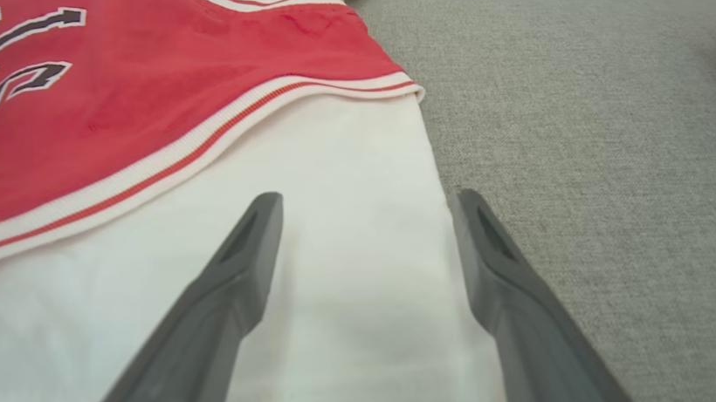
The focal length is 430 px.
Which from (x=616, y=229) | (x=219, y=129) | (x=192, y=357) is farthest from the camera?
(x=219, y=129)

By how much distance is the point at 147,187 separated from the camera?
0.469 feet

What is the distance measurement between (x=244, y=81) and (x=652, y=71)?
0.184 metres

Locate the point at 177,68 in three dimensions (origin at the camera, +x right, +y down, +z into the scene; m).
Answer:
(-0.071, -0.052, 0.170)

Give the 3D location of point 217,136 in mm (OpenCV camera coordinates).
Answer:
(-50, -23, 154)

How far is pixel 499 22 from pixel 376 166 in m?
0.136

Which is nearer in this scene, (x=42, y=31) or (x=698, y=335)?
(x=698, y=335)

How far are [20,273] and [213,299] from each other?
8.2cm

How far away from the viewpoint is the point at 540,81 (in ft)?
0.608

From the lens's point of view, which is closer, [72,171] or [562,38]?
[72,171]

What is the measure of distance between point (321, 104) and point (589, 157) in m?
0.103

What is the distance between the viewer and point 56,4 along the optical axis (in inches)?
8.09

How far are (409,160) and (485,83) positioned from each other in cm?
6.2

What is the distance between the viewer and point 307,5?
20.7 cm

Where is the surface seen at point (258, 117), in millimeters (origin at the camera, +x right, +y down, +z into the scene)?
(-36, -31, 157)

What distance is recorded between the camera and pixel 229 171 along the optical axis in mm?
150

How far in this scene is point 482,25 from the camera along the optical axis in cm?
22.5

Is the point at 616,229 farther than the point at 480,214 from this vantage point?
Yes

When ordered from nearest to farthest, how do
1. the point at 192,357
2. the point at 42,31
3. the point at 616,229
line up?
the point at 192,357, the point at 616,229, the point at 42,31

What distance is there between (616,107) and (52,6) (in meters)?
0.262

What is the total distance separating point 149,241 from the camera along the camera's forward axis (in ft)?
0.433

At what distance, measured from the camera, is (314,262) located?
0.129 m

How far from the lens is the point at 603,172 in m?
0.146
